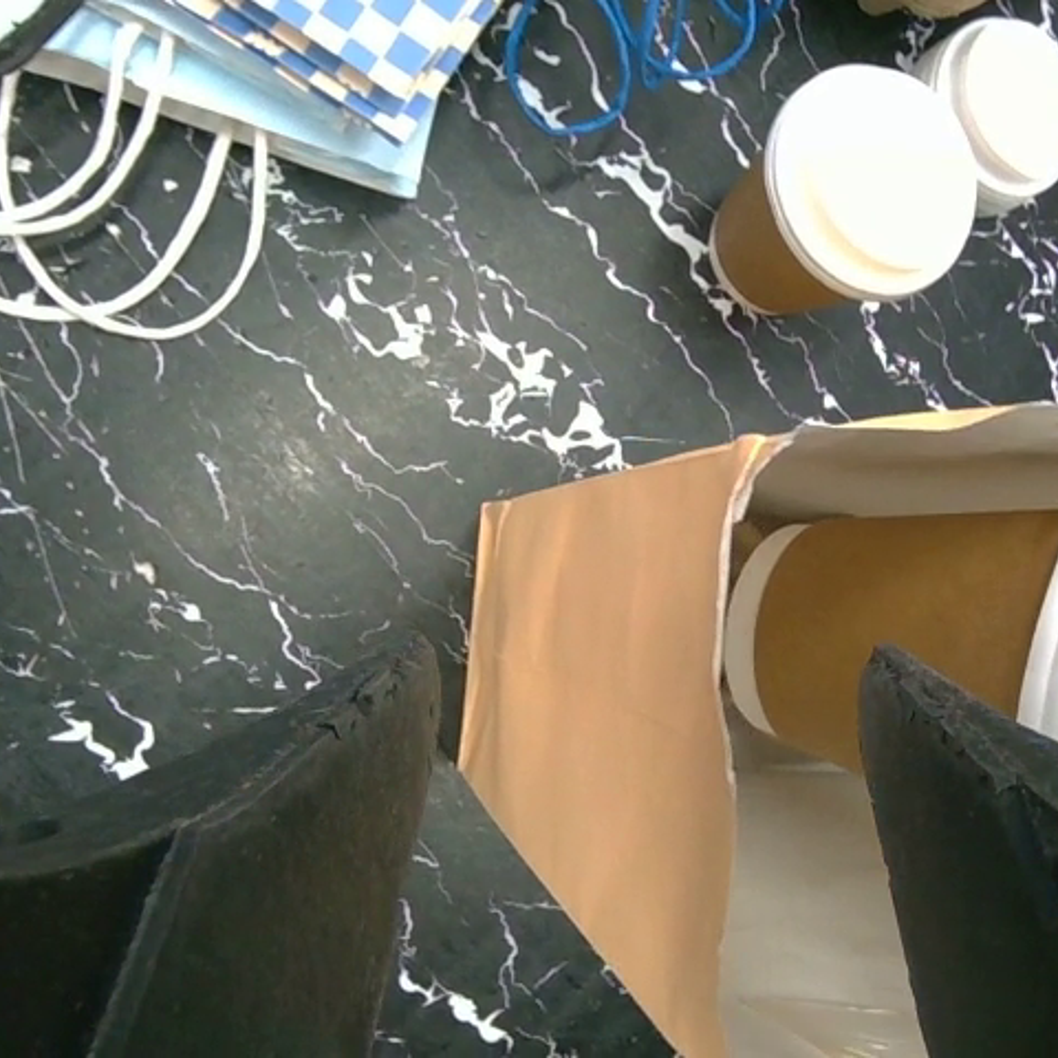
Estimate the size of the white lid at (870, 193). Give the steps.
True size ≈ 8.8 cm
Opposite edges: (870, 67), (870, 298)
Size in pixels = 298 - 67 = 231 px
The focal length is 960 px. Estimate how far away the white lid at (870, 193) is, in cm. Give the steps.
Depth = focal length * true size / size in pixels = 960 * 8.8 / 231 = 36.6 cm
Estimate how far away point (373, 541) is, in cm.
38.3
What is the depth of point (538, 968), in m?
0.402
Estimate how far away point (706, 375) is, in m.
0.439
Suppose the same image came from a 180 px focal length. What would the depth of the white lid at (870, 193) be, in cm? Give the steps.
Depth = focal length * true size / size in pixels = 180 * 8.8 / 231 = 6.9 cm
